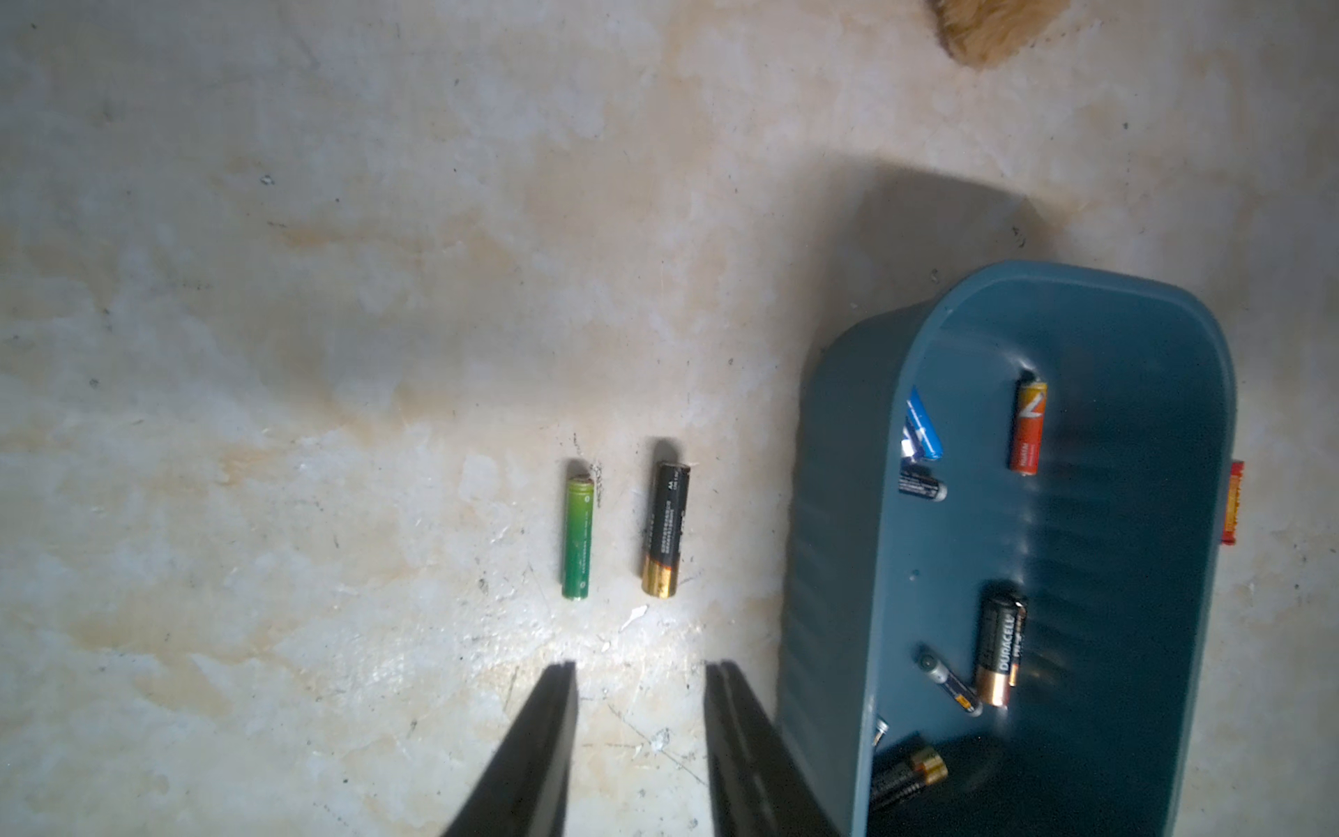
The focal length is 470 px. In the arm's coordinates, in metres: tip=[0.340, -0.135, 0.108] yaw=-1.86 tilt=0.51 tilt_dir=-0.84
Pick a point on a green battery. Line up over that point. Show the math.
Green battery: at (579, 486)
Where the gripper would land: (589, 554)
Offset right in the image: about -0.003 m
Offset up in the image: about 0.025 m
Image right, in the arm's axes = (cos(yaw), sin(yaw)) = (cos(-1.86), sin(-1.86)) = (-0.285, -0.958)
Image up, in the arm's axes = (-sin(yaw), cos(yaw)) = (0.958, -0.285)
Move = offset right * image right + offset up * image up = -0.003 * (-0.285, -0.958) + 0.025 * (0.958, -0.285) = (0.025, -0.004) m
Goal = tip + move = (0.340, -0.135) + (0.025, -0.004) = (0.365, -0.139) m
Distance to move = sqrt(0.025^2 + (-0.004)^2) = 0.025 m
Lined up before the move (within 0.02 m)? 0.025 >= 0.02, so no
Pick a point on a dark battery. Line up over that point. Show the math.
Dark battery: at (671, 475)
Where the gripper would land: (589, 554)
Offset right in the image: about 0.031 m
Offset up in the image: about 0.028 m
Image right, in the arm's axes = (cos(yaw), sin(yaw)) = (cos(-1.86), sin(-1.86)) = (-0.285, -0.958)
Image up, in the arm's axes = (-sin(yaw), cos(yaw)) = (0.958, -0.285)
Move = offset right * image right + offset up * image up = 0.031 * (-0.285, -0.958) + 0.028 * (0.958, -0.285) = (0.018, -0.038) m
Goal = tip + move = (0.340, -0.135) + (0.018, -0.038) = (0.358, -0.173) m
Distance to move = sqrt(0.018^2 + (-0.038)^2) = 0.042 m
Lined up before the move (within 0.02 m)? 0.042 >= 0.02, so no
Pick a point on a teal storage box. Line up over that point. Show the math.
Teal storage box: at (1099, 533)
Where the gripper would land: (589, 554)
Offset right in the image: about 0.238 m
Offset up in the image: about -0.005 m, ignoring height (the point only appears above the landing spot because of the viewpoint)
Image right, in the arm's axes = (cos(yaw), sin(yaw)) = (cos(-1.86), sin(-1.86)) = (-0.285, -0.958)
Image up, in the arm's axes = (-sin(yaw), cos(yaw)) = (0.958, -0.285)
Move = offset right * image right + offset up * image up = 0.238 * (-0.285, -0.958) + (-0.005) * (0.958, -0.285) = (-0.073, -0.227) m
Goal = tip + move = (0.340, -0.135) + (-0.073, -0.227) = (0.267, -0.362) m
Distance to move = sqrt((-0.073)^2 + (-0.227)^2) = 0.238 m
Lined up before the move (within 0.02 m)? 0.238 >= 0.02, so no
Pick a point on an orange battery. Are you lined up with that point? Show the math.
Orange battery: at (1029, 411)
Where the gripper would land: (589, 554)
Offset right in the image: about 0.215 m
Offset up in the image: about 0.048 m
Image right, in the arm's axes = (cos(yaw), sin(yaw)) = (cos(-1.86), sin(-1.86)) = (-0.285, -0.958)
Image up, in the arm's axes = (-sin(yaw), cos(yaw)) = (0.958, -0.285)
Move = offset right * image right + offset up * image up = 0.215 * (-0.285, -0.958) + 0.048 * (0.958, -0.285) = (-0.015, -0.220) m
Goal = tip + move = (0.340, -0.135) + (-0.015, -0.220) = (0.325, -0.355) m
Distance to move = sqrt((-0.015)^2 + (-0.220)^2) = 0.221 m
Lined up (within 0.02 m)? 0.221 >= 0.02, so no
